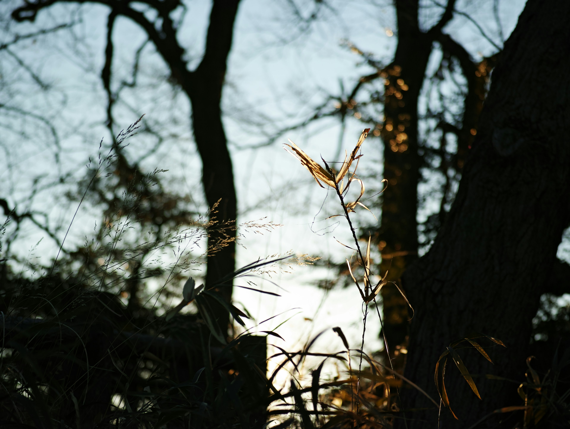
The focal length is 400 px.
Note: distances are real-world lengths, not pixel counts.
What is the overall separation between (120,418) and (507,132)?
2023 mm

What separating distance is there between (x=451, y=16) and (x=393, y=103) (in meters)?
1.45

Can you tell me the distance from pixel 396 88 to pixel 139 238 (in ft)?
12.1

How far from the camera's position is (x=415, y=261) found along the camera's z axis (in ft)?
6.89

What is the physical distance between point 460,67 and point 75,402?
5.36 metres

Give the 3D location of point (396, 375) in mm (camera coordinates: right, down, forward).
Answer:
(302, 437, 1082)

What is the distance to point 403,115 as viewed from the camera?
15.9ft

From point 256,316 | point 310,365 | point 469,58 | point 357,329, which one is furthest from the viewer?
point 469,58

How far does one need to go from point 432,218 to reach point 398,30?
2.88 meters

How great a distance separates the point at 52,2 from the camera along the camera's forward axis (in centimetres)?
594

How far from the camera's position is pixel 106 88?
6223 millimetres

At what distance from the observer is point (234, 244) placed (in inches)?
170

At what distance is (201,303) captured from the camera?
94 centimetres

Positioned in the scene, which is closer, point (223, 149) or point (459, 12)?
point (459, 12)

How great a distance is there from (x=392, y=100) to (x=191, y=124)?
104 inches

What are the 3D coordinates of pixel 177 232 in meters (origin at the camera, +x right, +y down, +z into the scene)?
(-0.32, 0.05, 1.18)

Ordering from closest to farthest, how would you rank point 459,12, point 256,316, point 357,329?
point 256,316 → point 459,12 → point 357,329

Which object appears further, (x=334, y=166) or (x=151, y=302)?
(x=151, y=302)

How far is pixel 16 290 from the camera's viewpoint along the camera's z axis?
1188 mm

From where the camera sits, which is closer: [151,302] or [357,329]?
[357,329]

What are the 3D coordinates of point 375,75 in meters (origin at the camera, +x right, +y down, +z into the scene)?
(1.31, -2.01, 5.77)

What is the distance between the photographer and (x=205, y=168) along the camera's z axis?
16.4ft

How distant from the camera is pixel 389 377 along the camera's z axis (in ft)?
3.88
